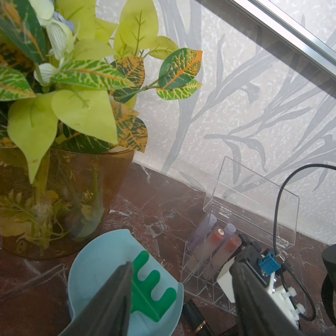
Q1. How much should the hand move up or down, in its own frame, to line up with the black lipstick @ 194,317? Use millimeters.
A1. down 196 millimetres

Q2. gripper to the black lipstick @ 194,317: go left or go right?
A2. right

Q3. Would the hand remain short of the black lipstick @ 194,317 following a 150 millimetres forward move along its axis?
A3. no

